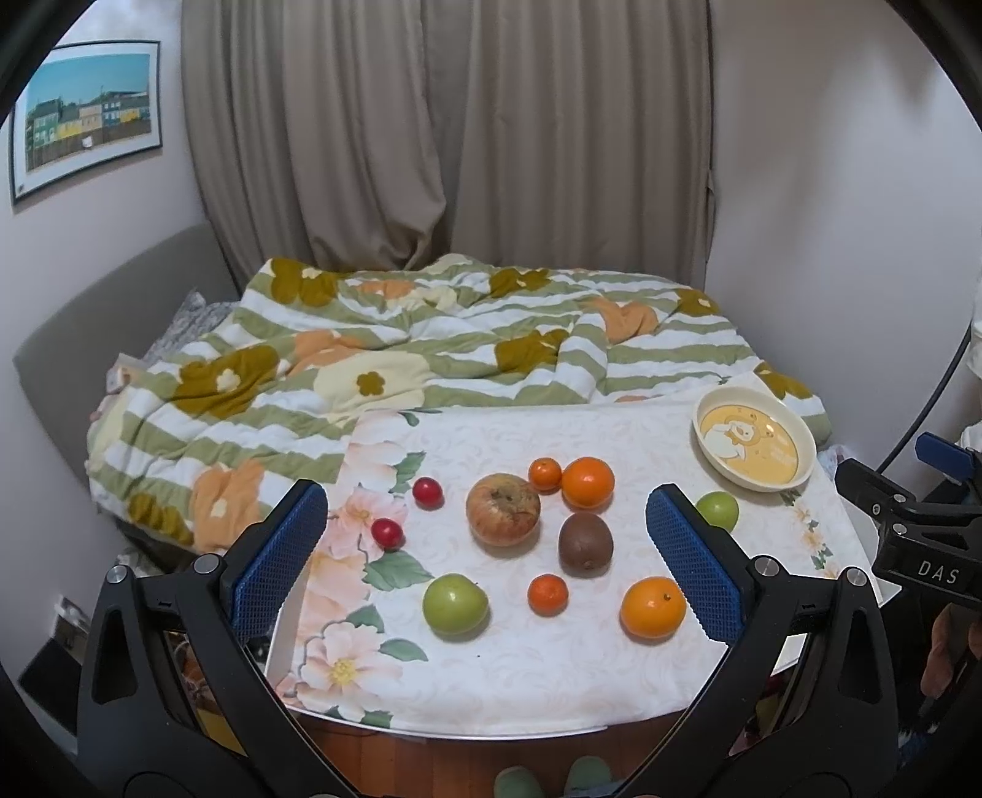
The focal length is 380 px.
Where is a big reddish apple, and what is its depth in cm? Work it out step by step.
Position in the image: (502, 509)
Endpoints: (466, 511), (540, 511)
Size in pixels = 540 - 466 = 74 px
Actual size ≈ 6.8 cm
Depth = focal length × actual size / size in pixels = 380 × 6.8 / 74 = 34.9 cm
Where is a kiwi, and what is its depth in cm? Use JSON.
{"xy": [585, 543], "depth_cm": 30.7}
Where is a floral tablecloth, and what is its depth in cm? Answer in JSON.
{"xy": [502, 675], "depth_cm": 24.0}
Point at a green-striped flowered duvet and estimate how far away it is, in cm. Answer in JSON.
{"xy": [429, 350], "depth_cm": 95.0}
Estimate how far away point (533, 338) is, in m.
0.95
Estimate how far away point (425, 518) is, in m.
0.38
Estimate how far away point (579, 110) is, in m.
1.11
